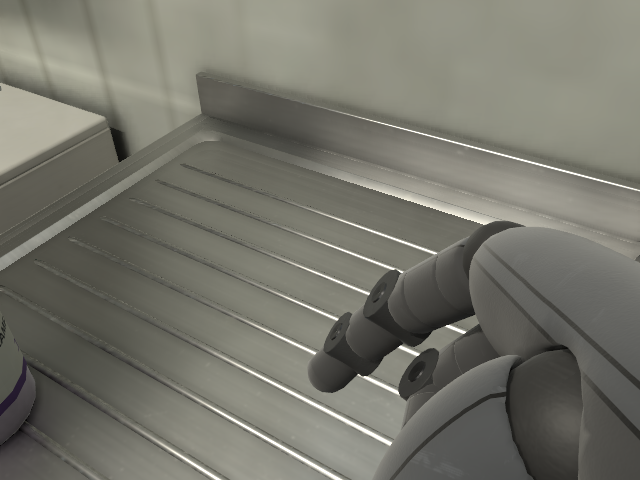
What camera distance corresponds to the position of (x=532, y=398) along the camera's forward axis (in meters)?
0.081

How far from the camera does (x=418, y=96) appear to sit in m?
0.671

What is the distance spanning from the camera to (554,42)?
0.561m

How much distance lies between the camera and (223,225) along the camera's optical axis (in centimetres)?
65.6

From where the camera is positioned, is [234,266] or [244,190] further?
[244,190]

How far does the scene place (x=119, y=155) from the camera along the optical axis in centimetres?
106.1

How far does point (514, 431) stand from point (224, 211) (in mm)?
614

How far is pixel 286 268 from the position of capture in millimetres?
597

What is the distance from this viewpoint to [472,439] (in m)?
0.082

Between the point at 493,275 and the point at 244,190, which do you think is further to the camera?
the point at 244,190

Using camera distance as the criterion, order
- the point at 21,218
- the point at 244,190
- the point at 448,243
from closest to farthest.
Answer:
the point at 448,243
the point at 244,190
the point at 21,218

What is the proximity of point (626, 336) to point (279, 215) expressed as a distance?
1.972 ft

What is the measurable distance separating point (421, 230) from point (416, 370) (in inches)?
18.86

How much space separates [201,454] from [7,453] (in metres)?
0.147

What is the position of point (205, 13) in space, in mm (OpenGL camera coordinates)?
(-152, 301, -771)

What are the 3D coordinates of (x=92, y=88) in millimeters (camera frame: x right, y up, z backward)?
(-389, 259, -993)

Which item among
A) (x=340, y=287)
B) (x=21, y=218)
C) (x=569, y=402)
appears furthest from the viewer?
(x=21, y=218)

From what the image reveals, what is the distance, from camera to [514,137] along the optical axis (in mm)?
636

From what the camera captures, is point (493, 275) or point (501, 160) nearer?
point (493, 275)

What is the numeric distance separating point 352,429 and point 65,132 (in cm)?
71.4

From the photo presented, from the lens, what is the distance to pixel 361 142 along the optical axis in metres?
0.732

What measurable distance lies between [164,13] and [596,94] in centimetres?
57.1

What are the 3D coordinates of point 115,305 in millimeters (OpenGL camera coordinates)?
(-197, -63, -559)
